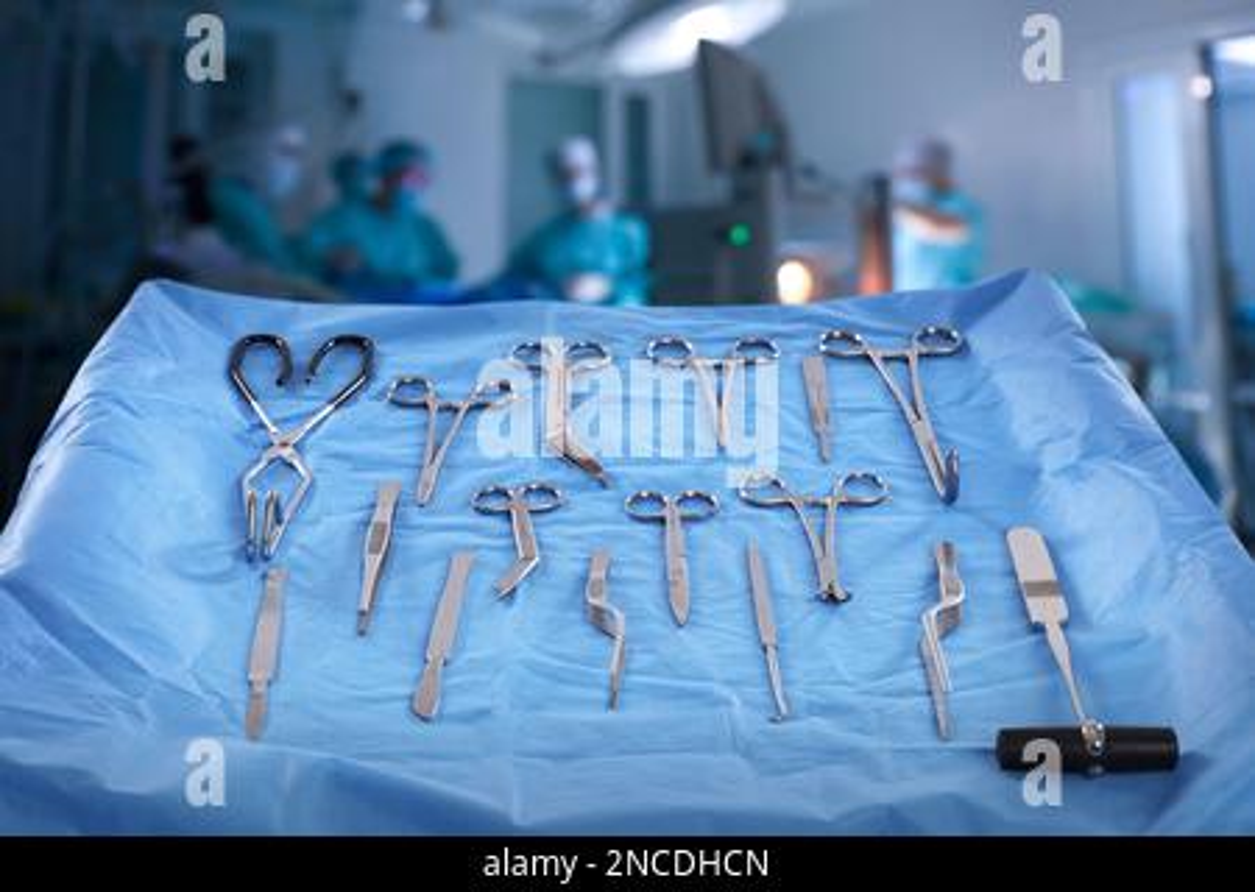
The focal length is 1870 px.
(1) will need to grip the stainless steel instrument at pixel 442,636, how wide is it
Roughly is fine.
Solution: 17 mm
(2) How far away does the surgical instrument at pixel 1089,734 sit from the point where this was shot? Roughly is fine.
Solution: 1024 mm
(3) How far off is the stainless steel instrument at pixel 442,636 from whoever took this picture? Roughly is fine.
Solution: 1140 mm
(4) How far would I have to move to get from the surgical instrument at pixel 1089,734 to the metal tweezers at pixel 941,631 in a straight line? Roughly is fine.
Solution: 140 mm
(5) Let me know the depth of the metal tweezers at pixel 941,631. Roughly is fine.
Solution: 1142 mm
